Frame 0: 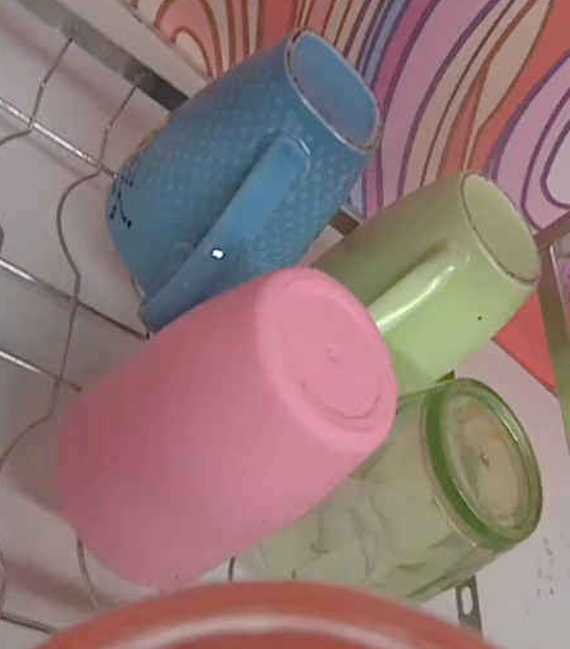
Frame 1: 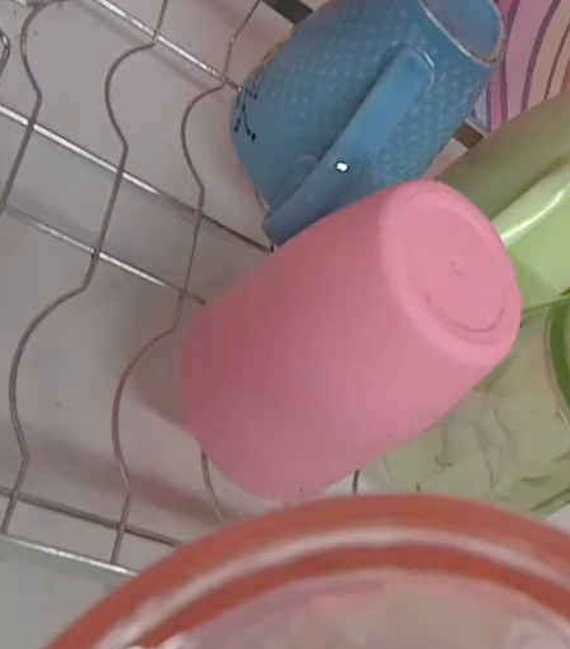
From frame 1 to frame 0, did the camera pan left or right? right
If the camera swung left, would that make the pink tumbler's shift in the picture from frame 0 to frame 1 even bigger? yes
